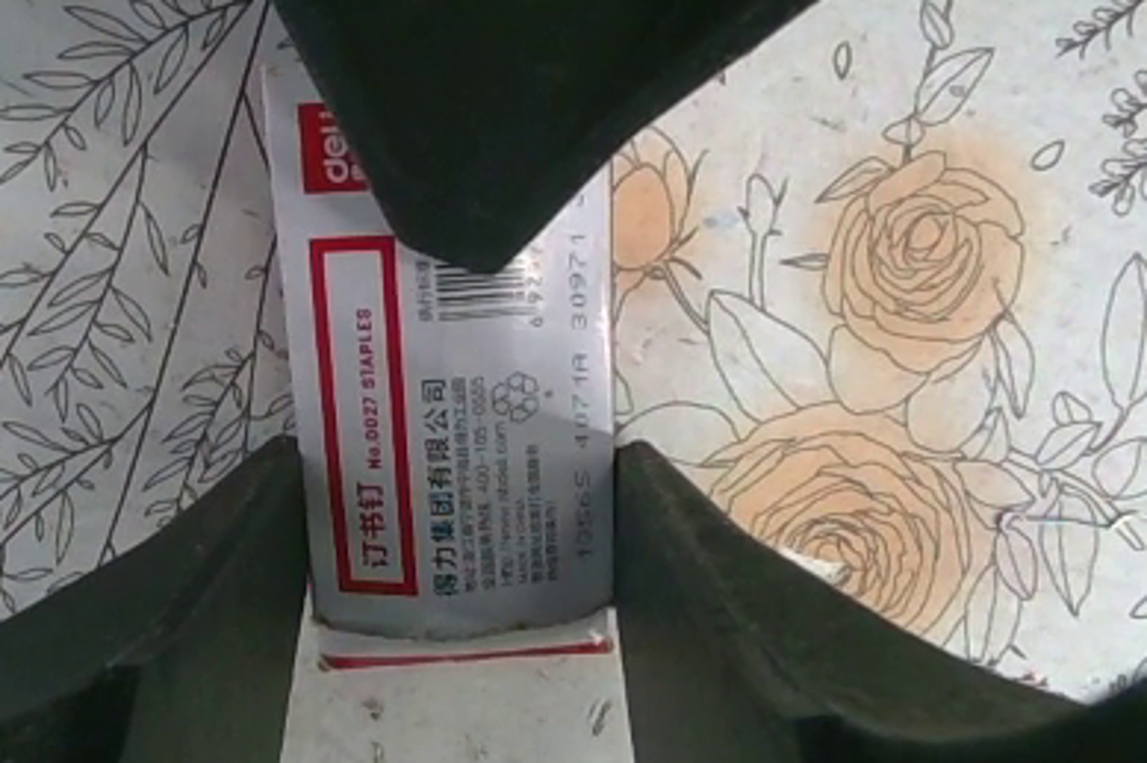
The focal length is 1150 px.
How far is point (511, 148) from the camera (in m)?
0.108
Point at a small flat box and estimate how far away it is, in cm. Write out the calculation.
Location: (434, 449)
Edge pixels: (289, 354), (610, 337)
Span in the image = √((610 - 289)² + (354 - 337)²) = 321 px
Real span ≈ 3.7 cm
Depth = focal length · real span / span in the image = 1150 · 3.7 / 321 = 13.3 cm
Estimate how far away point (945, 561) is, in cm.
15.6
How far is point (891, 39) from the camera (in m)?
0.142
